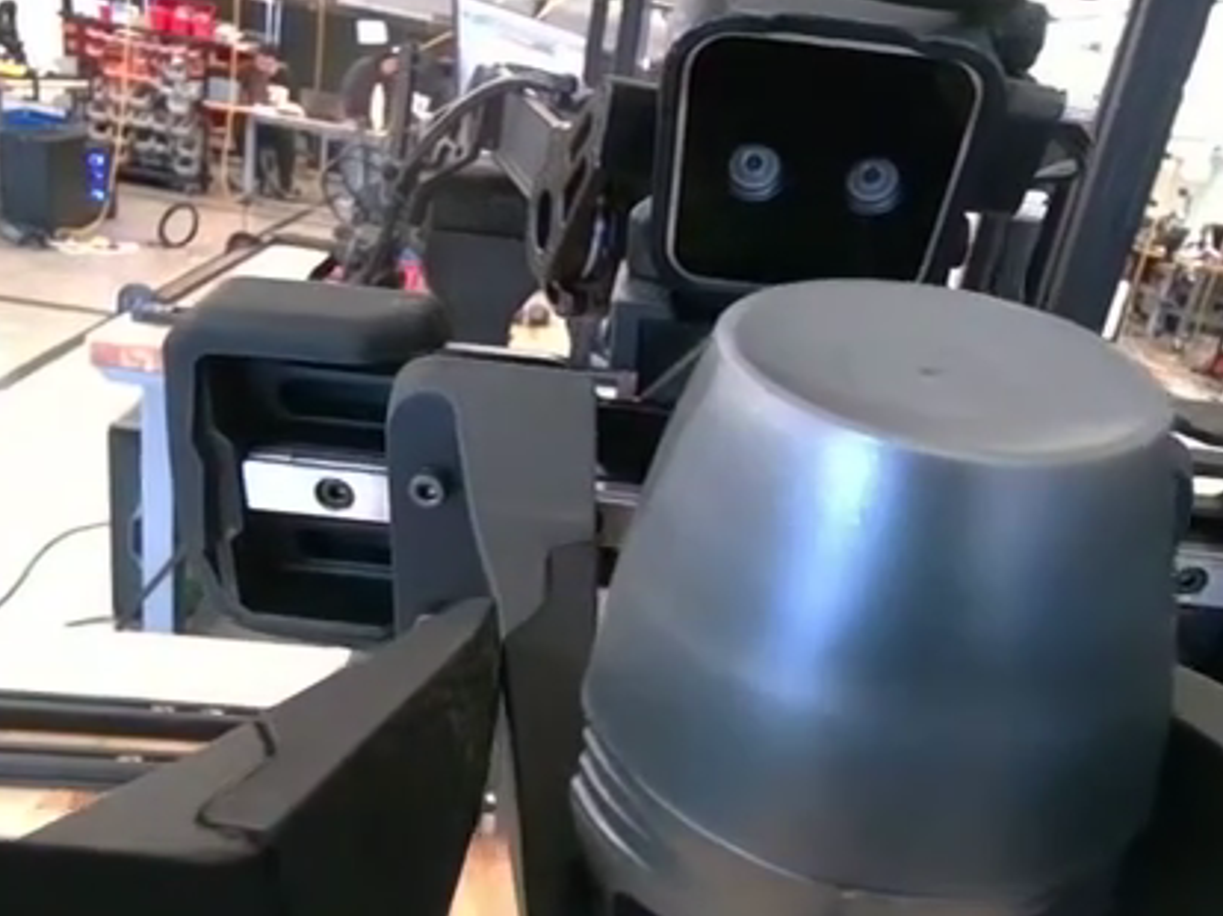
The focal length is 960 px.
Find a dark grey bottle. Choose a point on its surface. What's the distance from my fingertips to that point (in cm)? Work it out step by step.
Where the fingertips would meet: at (765, 666), depth: about 11.0 cm
Dark grey bottle: at (878, 687), depth: about 6.2 cm
Ahead = object depth - fingertip depth = 6.2 - 11.0 = -4.8 cm
Right of the fingertips: about 0.3 cm
Down from the fingertips: about -0.7 cm
Total distance = sqrt(ahead^2 + right^2 + down^2) = sqrt((-4.8)^2 + 0.3^2 + (-0.7)^2) = 4.9 cm
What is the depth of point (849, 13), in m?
0.15
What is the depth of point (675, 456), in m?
0.07
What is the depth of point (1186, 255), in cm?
478.5
